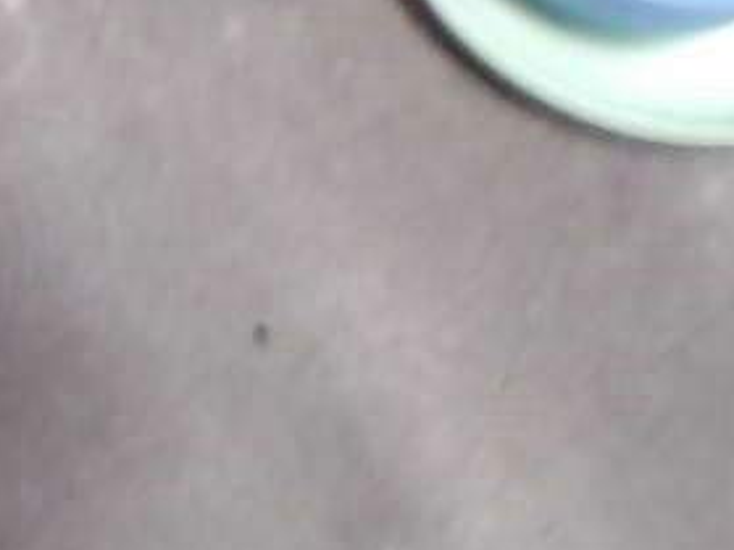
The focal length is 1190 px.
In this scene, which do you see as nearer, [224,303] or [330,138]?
[224,303]

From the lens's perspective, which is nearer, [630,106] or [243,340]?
[243,340]

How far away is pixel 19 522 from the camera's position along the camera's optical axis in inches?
12.64

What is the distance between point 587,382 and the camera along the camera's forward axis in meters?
0.360

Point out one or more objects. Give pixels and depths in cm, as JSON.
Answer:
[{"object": "green plate", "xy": [716, 80], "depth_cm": 41.0}]

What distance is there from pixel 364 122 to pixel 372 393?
9.0 cm

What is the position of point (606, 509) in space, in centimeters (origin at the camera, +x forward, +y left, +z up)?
(34.6, -6.9, -6.8)

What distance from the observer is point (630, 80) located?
0.397m

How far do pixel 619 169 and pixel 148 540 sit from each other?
0.189m

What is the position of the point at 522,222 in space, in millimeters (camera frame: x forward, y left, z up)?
(376, -49, 17)

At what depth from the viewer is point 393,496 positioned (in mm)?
338

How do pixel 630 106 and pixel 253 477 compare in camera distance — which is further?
pixel 630 106

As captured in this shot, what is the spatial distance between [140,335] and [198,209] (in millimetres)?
43

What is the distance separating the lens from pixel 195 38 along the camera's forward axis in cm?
38.5

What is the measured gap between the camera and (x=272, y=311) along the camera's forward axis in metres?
0.353

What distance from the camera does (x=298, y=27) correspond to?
1.288ft

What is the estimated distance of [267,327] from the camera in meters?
0.351

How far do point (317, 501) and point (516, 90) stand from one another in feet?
0.502
